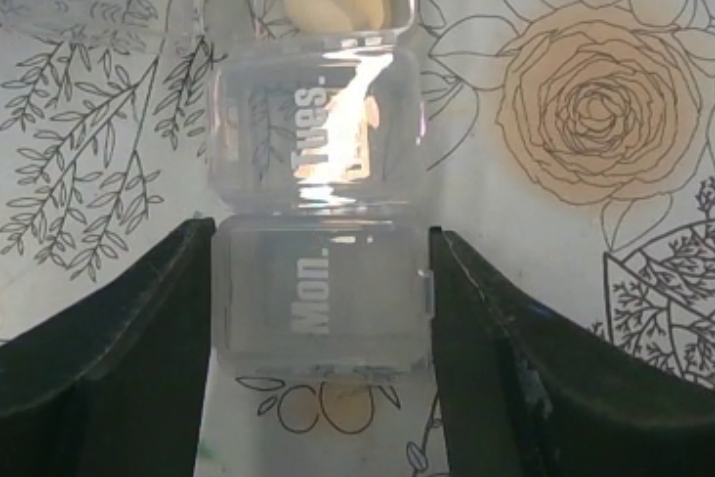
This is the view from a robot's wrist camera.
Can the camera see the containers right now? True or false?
true

